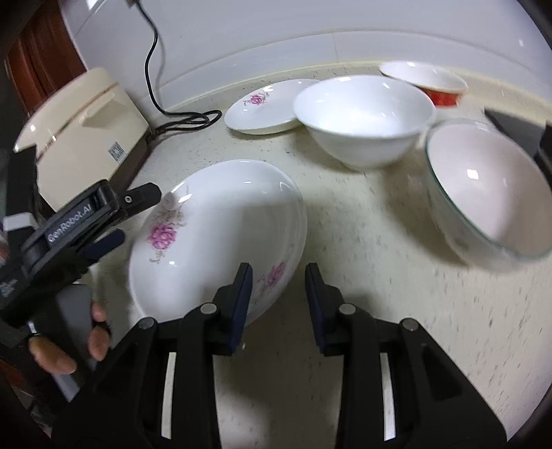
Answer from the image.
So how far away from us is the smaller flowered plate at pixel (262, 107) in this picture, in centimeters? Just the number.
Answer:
29.5
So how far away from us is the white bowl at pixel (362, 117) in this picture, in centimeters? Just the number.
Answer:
17.5
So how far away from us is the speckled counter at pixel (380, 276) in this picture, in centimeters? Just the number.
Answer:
11.5
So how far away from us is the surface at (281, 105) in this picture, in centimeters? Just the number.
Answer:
28.8
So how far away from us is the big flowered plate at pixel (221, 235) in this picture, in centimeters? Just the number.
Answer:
18.0
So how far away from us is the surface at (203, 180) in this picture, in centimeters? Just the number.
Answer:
19.4
